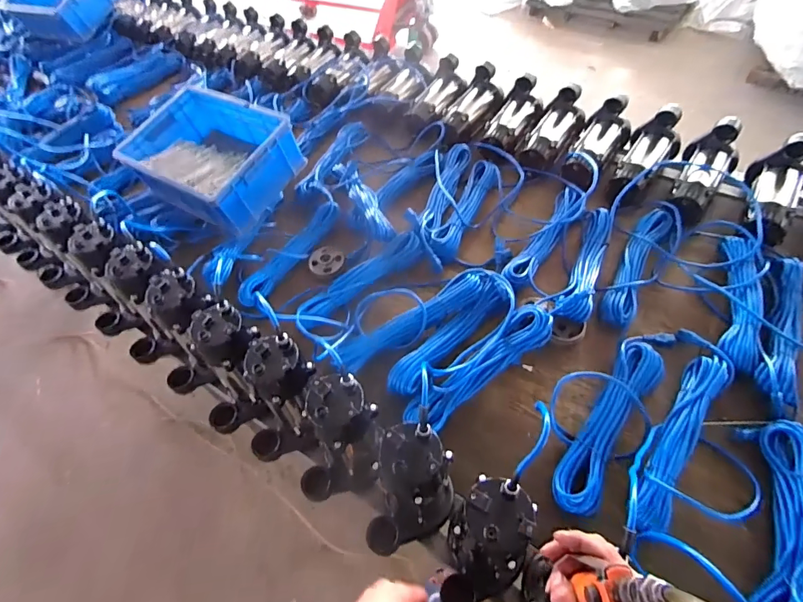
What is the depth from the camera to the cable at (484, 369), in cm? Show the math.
Opposite edges: (428, 416), (551, 315)
True span parallel to the image plane ≈ 31.1 cm
Apparent span = √((551 - 428)² + (416 - 315)²) = 159 px
Focal length ≈ 430 px
Depth = focal length · true span / apparent span = 430 · 31.1 / 159 = 84.1 cm
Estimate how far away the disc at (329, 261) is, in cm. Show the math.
Opposite edges: (307, 261), (345, 261)
True span parallel to the image plane ≈ 9.3 cm
Apparent span = 345 - 307 = 38 px
Depth = focal length · true span / apparent span = 430 · 9.3 / 38 = 105.2 cm
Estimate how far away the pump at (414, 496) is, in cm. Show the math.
Opposite edges: (409, 424), (388, 556)
True span parallel to the image plane ≈ 19.8 cm
Apparent span = √((409 - 388)² + (556 - 424)²) = 134 px
Depth = focal length · true span / apparent span = 430 · 19.8 / 134 = 63.5 cm
